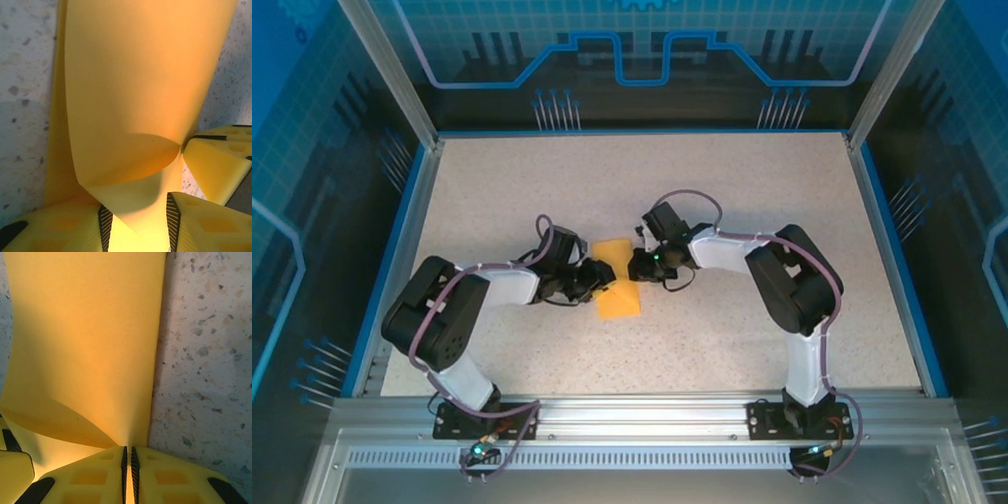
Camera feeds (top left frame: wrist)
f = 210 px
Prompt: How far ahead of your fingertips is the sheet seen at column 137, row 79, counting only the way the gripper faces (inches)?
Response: 0.7 inches

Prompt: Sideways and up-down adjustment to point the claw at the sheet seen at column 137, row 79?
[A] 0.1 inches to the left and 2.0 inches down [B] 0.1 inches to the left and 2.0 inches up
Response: B

